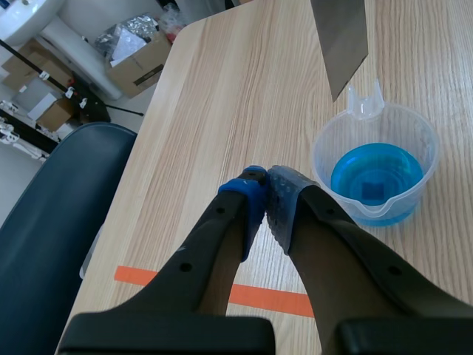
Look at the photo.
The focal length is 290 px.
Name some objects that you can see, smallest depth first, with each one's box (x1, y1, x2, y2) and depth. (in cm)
gray metal blade: [311, 0, 368, 101]; 14.8 cm
clear plastic measuring cup: [312, 81, 439, 226]; 27.6 cm
blue liquid: [331, 143, 423, 206]; 27.9 cm
orange tape strip: [115, 266, 314, 317]; 30.0 cm
dark blue chair: [0, 123, 136, 355]; 46.2 cm
cardboard box: [38, 98, 75, 132]; 189.3 cm
clear plastic bag: [158, 4, 186, 43]; 189.9 cm
black tripod: [0, 40, 144, 121]; 193.1 cm
clear plastic bag: [94, 13, 158, 60]; 193.5 cm
cardboard box: [1, 39, 72, 92]; 195.3 cm
cardboard box: [106, 32, 171, 98]; 199.6 cm

